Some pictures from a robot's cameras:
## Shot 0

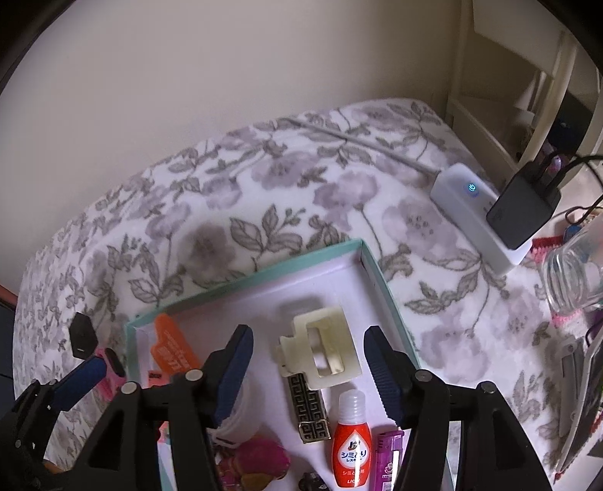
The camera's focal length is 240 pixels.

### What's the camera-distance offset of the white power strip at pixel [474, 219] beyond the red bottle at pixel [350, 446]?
Roughly 6.2 cm

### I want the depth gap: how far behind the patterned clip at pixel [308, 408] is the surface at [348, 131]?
Roughly 15.4 cm

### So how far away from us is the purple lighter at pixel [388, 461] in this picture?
Roughly 10.2 cm

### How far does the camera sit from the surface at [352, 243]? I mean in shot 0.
Roughly 17.0 cm

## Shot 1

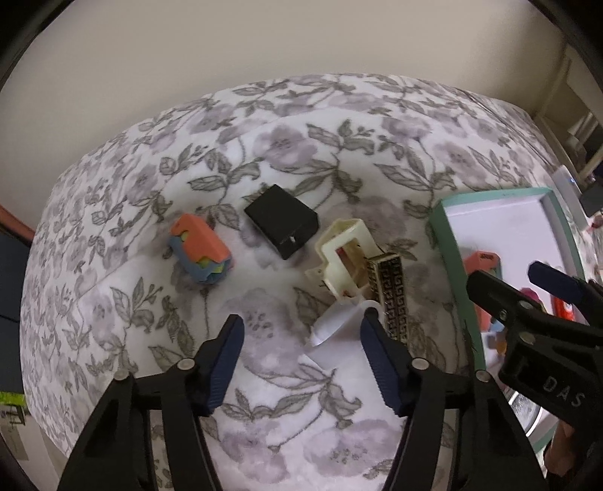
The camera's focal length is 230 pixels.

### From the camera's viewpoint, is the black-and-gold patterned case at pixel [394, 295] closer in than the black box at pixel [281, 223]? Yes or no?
Yes

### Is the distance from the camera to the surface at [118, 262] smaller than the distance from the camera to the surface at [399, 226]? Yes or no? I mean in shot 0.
No

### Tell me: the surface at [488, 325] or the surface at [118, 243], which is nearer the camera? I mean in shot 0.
The surface at [488, 325]

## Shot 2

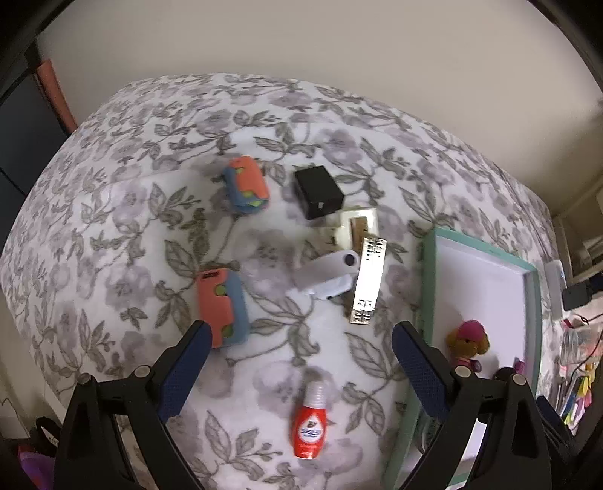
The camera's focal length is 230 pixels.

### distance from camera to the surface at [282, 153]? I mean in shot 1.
Roughly 23.3 cm

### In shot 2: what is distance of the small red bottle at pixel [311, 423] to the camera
Roughly 15.8 cm

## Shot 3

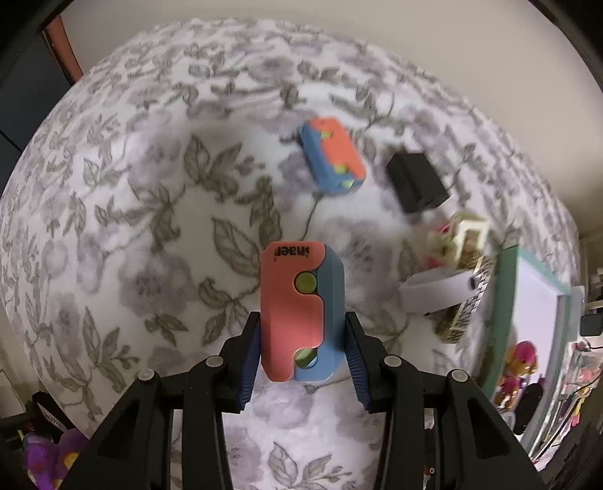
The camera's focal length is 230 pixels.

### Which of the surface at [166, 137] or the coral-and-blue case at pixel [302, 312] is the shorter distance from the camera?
The coral-and-blue case at pixel [302, 312]

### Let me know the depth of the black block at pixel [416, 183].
Roughly 16.5 cm

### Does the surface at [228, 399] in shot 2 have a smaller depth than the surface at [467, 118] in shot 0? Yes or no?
Yes

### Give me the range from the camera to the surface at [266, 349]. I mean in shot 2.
Roughly 19.8 cm

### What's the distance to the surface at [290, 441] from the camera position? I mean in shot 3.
Roughly 14.1 cm

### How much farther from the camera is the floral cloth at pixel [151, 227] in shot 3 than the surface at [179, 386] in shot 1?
10.2 cm

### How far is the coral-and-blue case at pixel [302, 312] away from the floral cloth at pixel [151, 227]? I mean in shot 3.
Roughly 14.9 cm

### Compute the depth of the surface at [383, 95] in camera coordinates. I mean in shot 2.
Roughly 34.9 cm

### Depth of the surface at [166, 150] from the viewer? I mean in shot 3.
Roughly 17.9 cm

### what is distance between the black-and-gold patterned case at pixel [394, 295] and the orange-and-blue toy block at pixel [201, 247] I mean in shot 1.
Roughly 15.8 cm

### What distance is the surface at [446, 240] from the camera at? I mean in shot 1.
Roughly 16.7 cm

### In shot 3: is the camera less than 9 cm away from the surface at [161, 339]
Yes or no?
No

